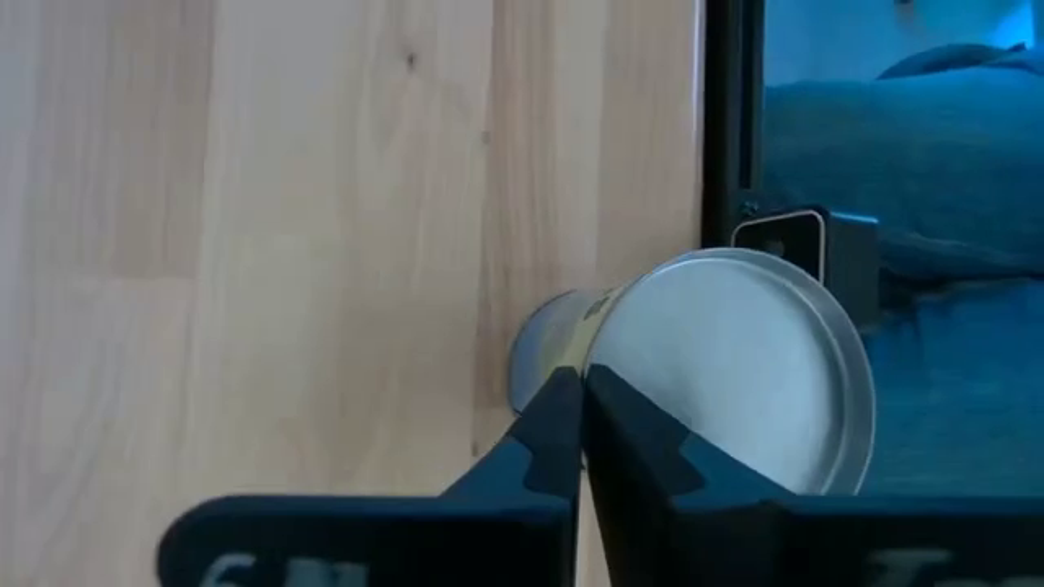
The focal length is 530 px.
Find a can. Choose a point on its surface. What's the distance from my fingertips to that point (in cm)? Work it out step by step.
Where the fingertips would meet: at (575, 391), depth ≈ 11.0 cm
Can: at (726, 335), depth ≈ 12.5 cm
Forward = object depth - fingertip depth = 12.5 - 11.0 = 1.5 cm
Right of the fingertips ≈ 3.7 cm
Down from the fingertips ≈ -1.1 cm
Total distance = √(forward² + right² + down²) = √(1.5² + 3.7² + (-1.1)²) = 4.1 cm
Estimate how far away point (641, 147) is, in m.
0.206
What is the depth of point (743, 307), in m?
0.126
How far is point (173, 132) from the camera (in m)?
0.166
